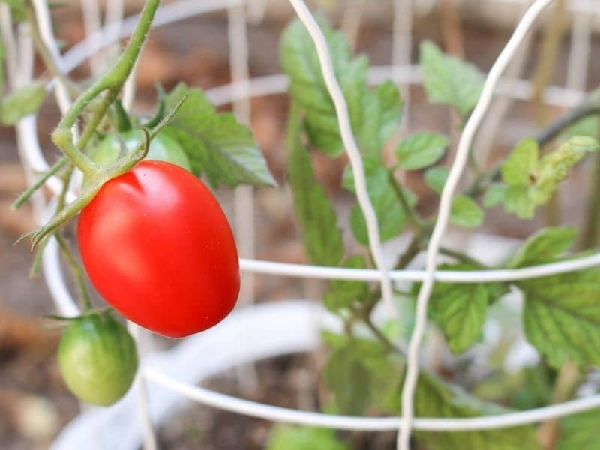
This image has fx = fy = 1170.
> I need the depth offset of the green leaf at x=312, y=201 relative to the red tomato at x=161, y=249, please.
about 0.122 meters
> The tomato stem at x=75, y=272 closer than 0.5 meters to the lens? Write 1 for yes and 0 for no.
1
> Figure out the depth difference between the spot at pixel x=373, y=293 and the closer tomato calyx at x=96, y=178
about 0.132 meters
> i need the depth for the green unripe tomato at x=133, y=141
about 0.355 meters
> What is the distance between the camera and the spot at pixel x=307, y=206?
about 0.432 meters
